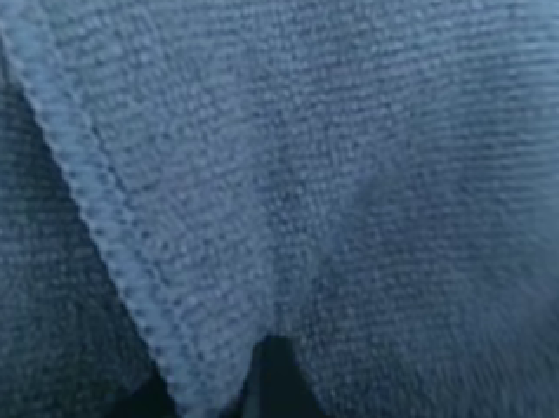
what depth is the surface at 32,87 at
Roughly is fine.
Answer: 10cm
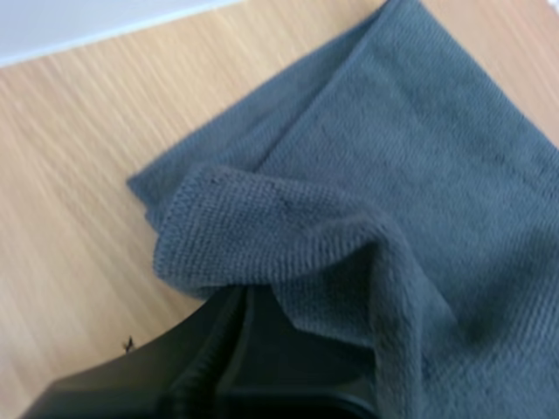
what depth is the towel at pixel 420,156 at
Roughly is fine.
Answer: 17cm
